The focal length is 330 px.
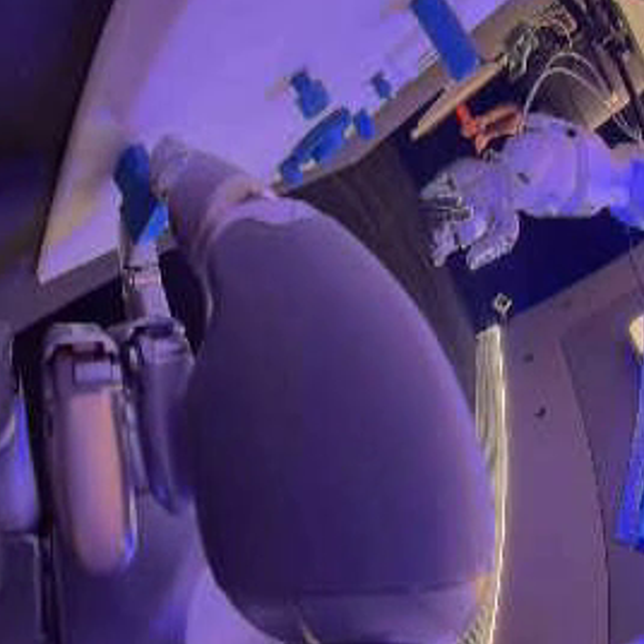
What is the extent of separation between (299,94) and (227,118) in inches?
1.23

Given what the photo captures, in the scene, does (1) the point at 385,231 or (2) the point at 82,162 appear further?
(1) the point at 385,231

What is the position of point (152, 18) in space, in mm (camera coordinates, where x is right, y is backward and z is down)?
(-34, -52, -55)

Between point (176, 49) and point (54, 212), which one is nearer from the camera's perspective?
point (176, 49)

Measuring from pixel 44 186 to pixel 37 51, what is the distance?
5.3cm

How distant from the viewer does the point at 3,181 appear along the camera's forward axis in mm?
64

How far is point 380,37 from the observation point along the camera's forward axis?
0.497ft

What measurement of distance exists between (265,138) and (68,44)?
0.153 metres

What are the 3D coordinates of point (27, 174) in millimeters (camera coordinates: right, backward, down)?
(-94, -71, -39)

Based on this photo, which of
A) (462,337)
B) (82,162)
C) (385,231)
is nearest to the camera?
(82,162)

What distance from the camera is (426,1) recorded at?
0.390 ft

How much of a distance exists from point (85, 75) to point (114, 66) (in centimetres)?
1.4

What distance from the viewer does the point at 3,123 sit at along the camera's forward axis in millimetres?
50

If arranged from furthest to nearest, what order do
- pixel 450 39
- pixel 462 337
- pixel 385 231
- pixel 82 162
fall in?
pixel 462 337 > pixel 385 231 > pixel 450 39 > pixel 82 162

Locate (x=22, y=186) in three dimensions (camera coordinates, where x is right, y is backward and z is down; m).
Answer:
(-0.099, -0.073, -0.037)

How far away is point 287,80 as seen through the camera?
0.381 feet

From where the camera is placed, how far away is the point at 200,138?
10.9 centimetres

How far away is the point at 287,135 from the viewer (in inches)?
8.81

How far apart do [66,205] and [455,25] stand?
179 millimetres

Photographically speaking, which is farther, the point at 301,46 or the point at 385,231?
the point at 385,231

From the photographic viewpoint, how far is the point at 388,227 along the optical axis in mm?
1652

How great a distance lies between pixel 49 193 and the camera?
3.44 inches
